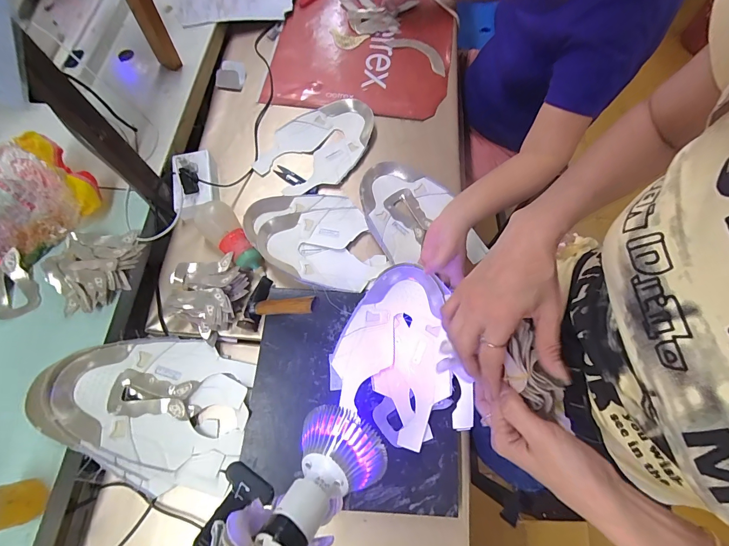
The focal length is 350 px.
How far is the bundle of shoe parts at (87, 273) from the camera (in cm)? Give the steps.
Edges: (40, 263), (138, 262)
Physical size across the view: about 15.8 cm
Size in the image = sqrt((138 - 40)^2 + (263 - 262)^2) = 98 px
Depth = focal length * physical size / size in the image = 350 * 15.8 / 98 = 56.4 cm
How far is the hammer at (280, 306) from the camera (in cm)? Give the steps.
Edges: (255, 287), (311, 311)
Physical size across the view: about 9.5 cm
Size in the image = sqrt((311 - 255)^2 + (311 - 287)^2) = 61 px
Depth = focal length * physical size / size in the image = 350 * 9.5 / 61 = 54.5 cm
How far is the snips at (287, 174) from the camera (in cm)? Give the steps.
Edges: (277, 165), (305, 182)
Physical size across the view: about 6.4 cm
Size in the image = sqrt((305 - 277)^2 + (182 - 165)^2) = 33 px
Depth = focal length * physical size / size in the image = 350 * 6.4 / 33 = 67.9 cm
